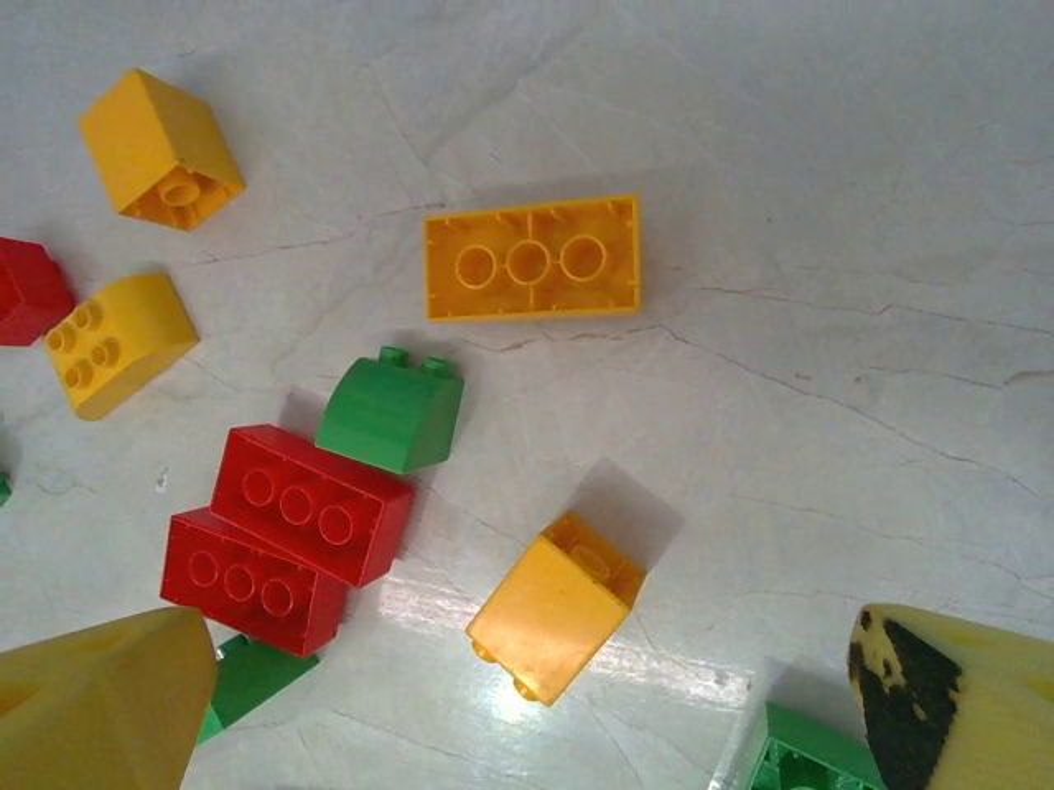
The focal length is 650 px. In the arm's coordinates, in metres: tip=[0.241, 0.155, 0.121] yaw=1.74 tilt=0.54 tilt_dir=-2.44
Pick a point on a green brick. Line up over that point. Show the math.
Green brick: at (807, 756)
Going straight down, the gripper lands at: (634, 511)
Offset right in the picture ≈ 0.047 m
Offset up in the picture ≈ -0.058 m
Picture right, in the arm's axes = (cos(yaw), sin(yaw)) = (cos(1.74), sin(1.74)) = (-0.168, 0.986)
Picture up, in the arm's axes = (-sin(yaw), cos(yaw)) = (-0.986, -0.168)
Move = offset right × picture right + offset up × picture up = 0.047 × (-0.168, 0.986) + (-0.058) × (-0.986, -0.168) = (0.049, 0.056) m
Goal = tip + move = (0.241, 0.155) + (0.049, 0.056) = (0.290, 0.211) m
Length of the move = √(0.049² + 0.056²) = 0.074 m
Lined up before moving (within 0.02 m)? 0.074 ≥ 0.02, so no
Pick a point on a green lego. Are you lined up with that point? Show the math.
Green lego: at (389, 418)
Going straight down, the gripper lands at: (634, 511)
Offset right in the picture ≈ -0.068 m
Offset up in the picture ≈ 0.031 m
Picture right, in the arm's axes = (cos(yaw), sin(yaw)) = (cos(1.74), sin(1.74)) = (-0.168, 0.986)
Picture up, in the arm's axes = (-sin(yaw), cos(yaw)) = (-0.986, -0.168)
Move = offset right × picture right + offset up × picture up = -0.068 × (-0.168, 0.986) + 0.031 × (-0.986, -0.168) = (-0.019, -0.072) m
Goal = tip + move = (0.241, 0.155) + (-0.019, -0.072) = (0.222, 0.083) m
Length of the move = √((-0.019)² + (-0.072)²) = 0.074 m
Lined up (within 0.02 m)? 0.074 ≥ 0.02, so no
